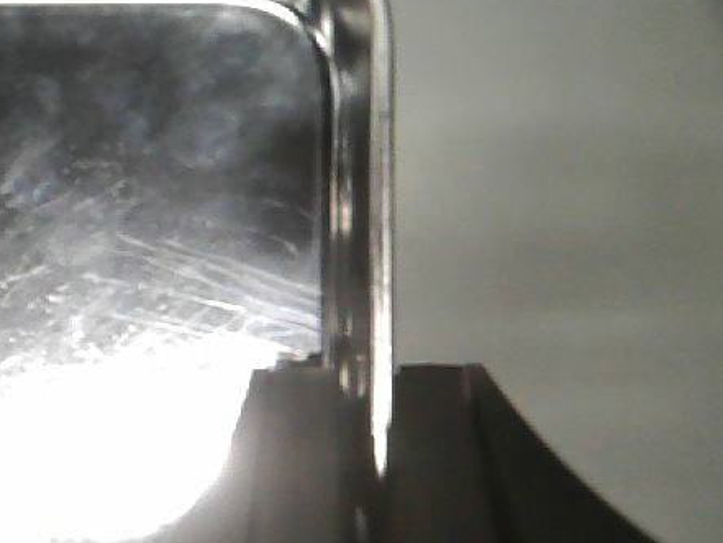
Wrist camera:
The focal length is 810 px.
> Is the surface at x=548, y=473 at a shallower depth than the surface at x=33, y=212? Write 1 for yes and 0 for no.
1
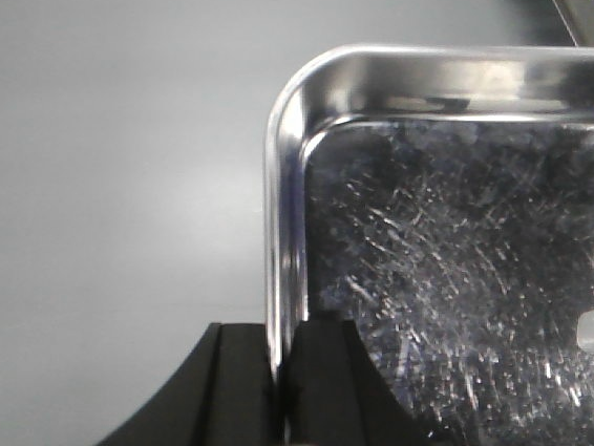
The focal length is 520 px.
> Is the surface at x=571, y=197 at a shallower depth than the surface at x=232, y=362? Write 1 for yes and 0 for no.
0
